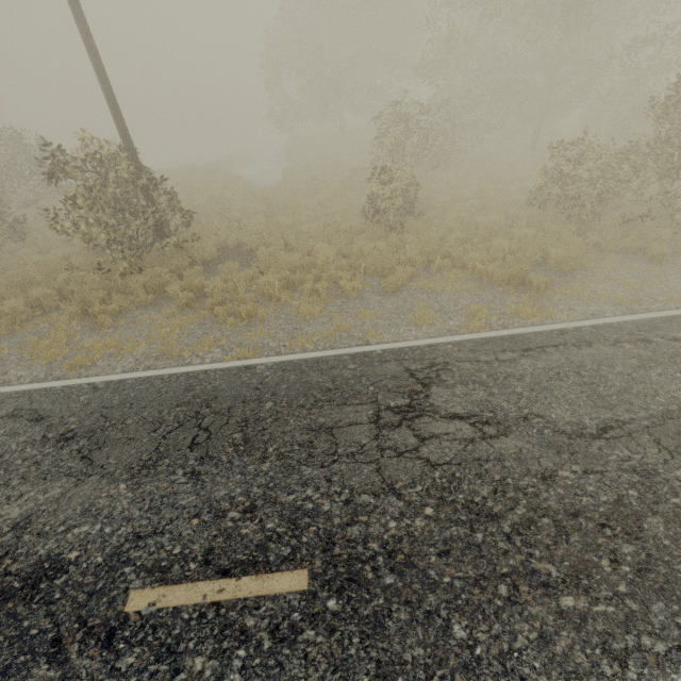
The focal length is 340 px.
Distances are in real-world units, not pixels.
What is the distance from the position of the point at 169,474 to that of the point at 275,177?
20.5 metres

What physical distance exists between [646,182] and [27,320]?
16.8 meters

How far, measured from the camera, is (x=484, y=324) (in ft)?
22.0

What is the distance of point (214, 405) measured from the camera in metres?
5.39

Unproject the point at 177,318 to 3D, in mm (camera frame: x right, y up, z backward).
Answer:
(-3860, 516, -8047)

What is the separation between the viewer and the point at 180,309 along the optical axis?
8.32 m

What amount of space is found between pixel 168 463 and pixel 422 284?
6.46m

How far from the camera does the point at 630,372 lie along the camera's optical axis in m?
5.22

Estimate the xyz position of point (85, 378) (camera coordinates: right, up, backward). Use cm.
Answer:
(-472, -70, -631)

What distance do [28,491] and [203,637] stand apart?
3189 millimetres

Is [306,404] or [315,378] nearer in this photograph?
[306,404]

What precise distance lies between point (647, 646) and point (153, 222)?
12.3 meters

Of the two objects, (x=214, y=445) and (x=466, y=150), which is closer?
(x=214, y=445)

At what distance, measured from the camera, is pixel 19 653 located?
121 inches

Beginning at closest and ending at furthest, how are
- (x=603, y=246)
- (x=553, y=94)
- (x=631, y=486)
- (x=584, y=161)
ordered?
(x=631, y=486)
(x=603, y=246)
(x=584, y=161)
(x=553, y=94)

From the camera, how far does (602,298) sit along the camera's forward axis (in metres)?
7.18

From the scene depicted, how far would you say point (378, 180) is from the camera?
11141 mm

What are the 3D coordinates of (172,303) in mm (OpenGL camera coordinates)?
(-4260, 933, -8656)

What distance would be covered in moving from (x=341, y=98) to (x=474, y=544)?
101 feet

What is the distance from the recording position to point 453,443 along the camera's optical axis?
4.45 meters

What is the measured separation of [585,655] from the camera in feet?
9.08

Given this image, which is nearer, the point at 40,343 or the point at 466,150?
the point at 40,343

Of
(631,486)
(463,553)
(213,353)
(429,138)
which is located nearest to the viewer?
(463,553)
